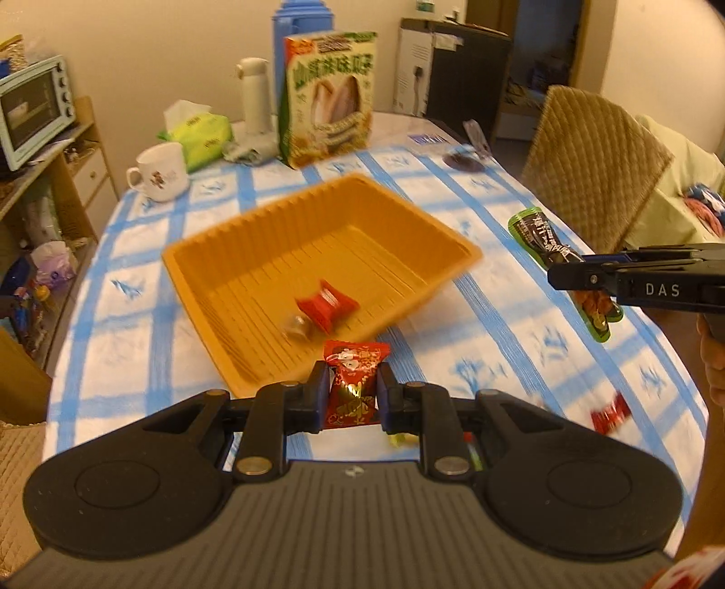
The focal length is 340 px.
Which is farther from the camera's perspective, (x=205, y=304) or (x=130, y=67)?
(x=130, y=67)

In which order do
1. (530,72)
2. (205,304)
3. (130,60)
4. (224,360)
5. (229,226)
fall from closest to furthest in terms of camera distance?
(224,360) → (205,304) → (229,226) → (130,60) → (530,72)

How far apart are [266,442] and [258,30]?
1.30 meters

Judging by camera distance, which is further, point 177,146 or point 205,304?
point 177,146

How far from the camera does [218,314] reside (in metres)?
0.34

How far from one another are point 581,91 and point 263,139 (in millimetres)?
883

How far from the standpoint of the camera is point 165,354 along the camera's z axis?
0.31 metres

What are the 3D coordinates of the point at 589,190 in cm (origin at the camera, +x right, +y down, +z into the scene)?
(67.1, -27.6, 76.4)

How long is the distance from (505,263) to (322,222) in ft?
0.82

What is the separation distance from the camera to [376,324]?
0.26 metres

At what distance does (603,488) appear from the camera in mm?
42

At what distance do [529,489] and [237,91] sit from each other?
4.418 ft

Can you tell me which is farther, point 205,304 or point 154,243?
point 154,243

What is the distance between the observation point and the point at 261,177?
0.56 m

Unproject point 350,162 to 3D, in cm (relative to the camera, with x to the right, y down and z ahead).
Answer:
(-0.7, -23.5, 61.2)

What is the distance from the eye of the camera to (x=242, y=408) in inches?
3.59

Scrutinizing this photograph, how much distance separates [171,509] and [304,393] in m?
0.06

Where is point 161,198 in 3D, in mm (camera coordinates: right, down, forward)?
(-330, -151, 498)

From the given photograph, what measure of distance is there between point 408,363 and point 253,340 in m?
0.15

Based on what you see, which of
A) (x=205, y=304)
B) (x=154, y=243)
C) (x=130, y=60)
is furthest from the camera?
(x=130, y=60)

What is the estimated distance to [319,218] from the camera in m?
0.42

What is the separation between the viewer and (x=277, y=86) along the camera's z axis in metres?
0.59

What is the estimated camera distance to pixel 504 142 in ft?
9.43
